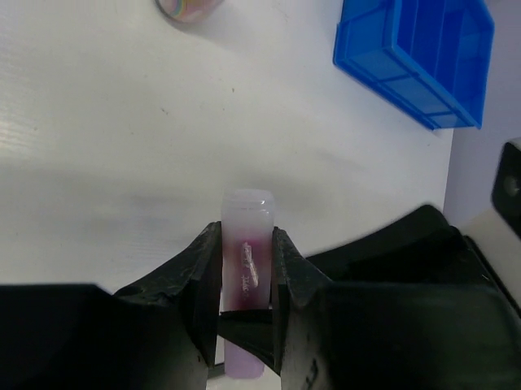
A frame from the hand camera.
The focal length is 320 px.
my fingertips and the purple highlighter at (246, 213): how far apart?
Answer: 0.6in
